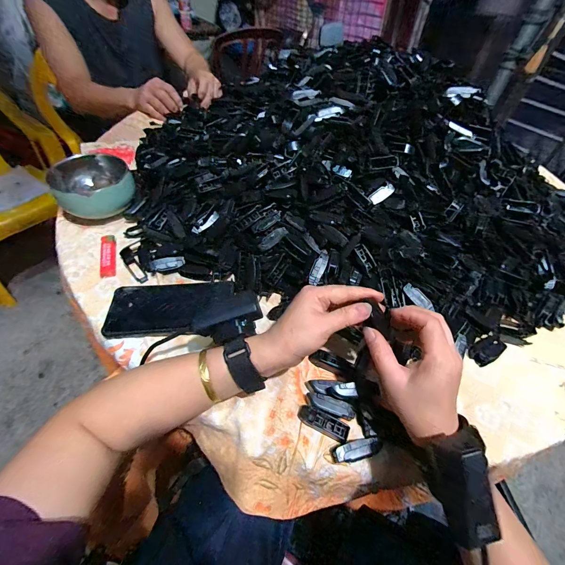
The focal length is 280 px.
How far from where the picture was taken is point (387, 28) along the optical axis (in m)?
2.09

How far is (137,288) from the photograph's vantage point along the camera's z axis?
400 mm

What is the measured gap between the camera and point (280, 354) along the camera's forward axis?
26.8 centimetres

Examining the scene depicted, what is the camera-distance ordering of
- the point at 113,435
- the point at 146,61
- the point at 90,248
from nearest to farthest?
the point at 113,435 < the point at 90,248 < the point at 146,61

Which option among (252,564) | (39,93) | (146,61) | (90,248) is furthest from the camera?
(39,93)

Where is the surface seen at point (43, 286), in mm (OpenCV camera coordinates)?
(-1122, 17, 1330)

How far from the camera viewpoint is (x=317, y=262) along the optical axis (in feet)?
1.31

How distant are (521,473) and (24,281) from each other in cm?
218.9

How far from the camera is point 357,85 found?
0.45m

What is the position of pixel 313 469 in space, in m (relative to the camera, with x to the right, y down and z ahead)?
(0.032, 0.195, 0.296)

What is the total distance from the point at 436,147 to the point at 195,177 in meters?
0.40

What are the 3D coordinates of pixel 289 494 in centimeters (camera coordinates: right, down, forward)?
(0.8, 23.6, 31.7)

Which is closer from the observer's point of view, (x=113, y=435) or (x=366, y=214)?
(x=113, y=435)

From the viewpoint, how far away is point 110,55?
0.94 meters

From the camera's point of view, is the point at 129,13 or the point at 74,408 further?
the point at 129,13

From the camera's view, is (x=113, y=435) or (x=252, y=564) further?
(x=252, y=564)

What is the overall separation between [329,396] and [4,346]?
4.714 feet

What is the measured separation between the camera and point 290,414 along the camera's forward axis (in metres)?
0.31

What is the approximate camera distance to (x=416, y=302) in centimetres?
37.3

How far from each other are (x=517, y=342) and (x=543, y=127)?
2.46 metres

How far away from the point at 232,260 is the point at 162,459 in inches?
11.58

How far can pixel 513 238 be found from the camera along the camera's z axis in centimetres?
43.5

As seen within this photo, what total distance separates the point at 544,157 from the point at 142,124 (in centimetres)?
264.0
